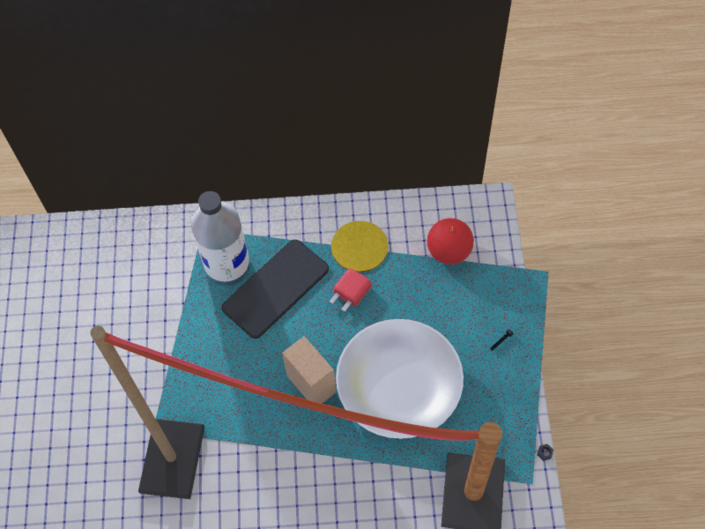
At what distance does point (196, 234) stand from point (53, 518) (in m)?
0.431

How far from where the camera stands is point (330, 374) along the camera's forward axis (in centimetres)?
142.6

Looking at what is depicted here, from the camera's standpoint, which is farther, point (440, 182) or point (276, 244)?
point (440, 182)

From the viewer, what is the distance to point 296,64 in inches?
67.41

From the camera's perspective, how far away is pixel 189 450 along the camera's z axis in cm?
145.2

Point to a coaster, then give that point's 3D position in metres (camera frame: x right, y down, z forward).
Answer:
(359,246), at (0.011, -0.027, 1.604)

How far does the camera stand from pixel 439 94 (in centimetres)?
180.9

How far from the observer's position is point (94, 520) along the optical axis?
142.7 centimetres

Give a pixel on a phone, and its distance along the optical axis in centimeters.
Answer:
(275, 288), 157.0 centimeters

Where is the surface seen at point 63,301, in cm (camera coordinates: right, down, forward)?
(-43.2, 5.6, 157.9)

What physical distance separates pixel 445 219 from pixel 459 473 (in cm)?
37.2

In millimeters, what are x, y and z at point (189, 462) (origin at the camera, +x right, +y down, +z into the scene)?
(-223, 270, 1444)

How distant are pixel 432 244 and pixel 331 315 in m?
0.181

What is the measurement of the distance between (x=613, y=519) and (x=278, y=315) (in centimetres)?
92.1

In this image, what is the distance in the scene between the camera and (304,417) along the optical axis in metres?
1.485

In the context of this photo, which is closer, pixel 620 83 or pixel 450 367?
pixel 450 367

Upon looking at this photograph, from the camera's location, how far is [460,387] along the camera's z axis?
1466 mm

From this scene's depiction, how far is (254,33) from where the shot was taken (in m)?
1.638

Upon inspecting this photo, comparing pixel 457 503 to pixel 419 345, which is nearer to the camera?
pixel 457 503
